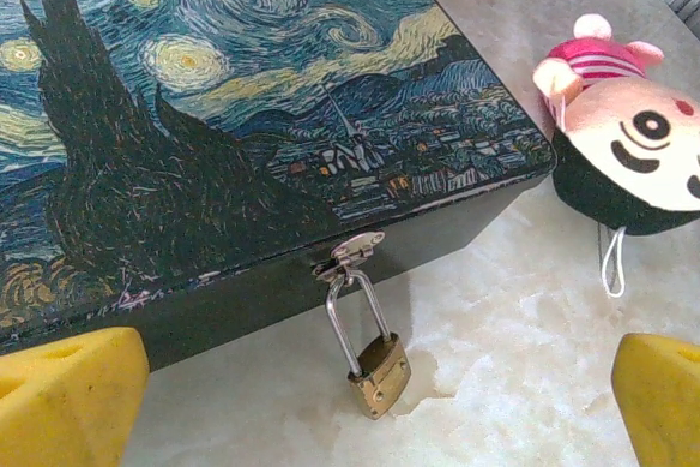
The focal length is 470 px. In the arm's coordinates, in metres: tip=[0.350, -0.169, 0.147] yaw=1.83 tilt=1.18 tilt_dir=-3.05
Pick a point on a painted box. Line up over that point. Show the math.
Painted box: at (240, 119)
Spot straight below the gripper: (254, 461)
Error right in the image ≈ -0.038 m
Error up in the image ≈ 0.098 m
Image right, in the arm's axes = (cos(yaw), sin(yaw)) = (cos(1.83), sin(1.83)) = (-0.256, 0.967)
Image up, in the arm's axes = (-sin(yaw), cos(yaw)) = (-0.967, -0.256)
Move = error right × image right + error up × image up = -0.038 × (-0.256, 0.967) + 0.098 × (-0.967, -0.256) = (-0.085, -0.062) m
Goal = tip + move = (0.350, -0.169) + (-0.085, -0.062) = (0.265, -0.231) m
Length of the move = √((-0.085)² + (-0.062)²) = 0.105 m
Already lined up (within 0.02 m)? 0.105 ≥ 0.02, so no
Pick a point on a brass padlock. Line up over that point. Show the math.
Brass padlock: at (379, 371)
Spot straight below the gripper: (254, 461)
Error right in the image ≈ 0.043 m
Error up in the image ≈ 0.034 m
Image right, in the arm's axes = (cos(yaw), sin(yaw)) = (cos(1.83), sin(1.83)) = (-0.256, 0.967)
Image up, in the arm's axes = (-sin(yaw), cos(yaw)) = (-0.967, -0.256)
Move = error right × image right + error up × image up = 0.043 × (-0.256, 0.967) + 0.034 × (-0.967, -0.256) = (-0.044, 0.033) m
Goal = tip + move = (0.350, -0.169) + (-0.044, 0.033) = (0.306, -0.136) m
Length of the move = √((-0.044)² + 0.033²) = 0.055 m
Already lined up (within 0.02 m)? 0.055 ≥ 0.02, so no
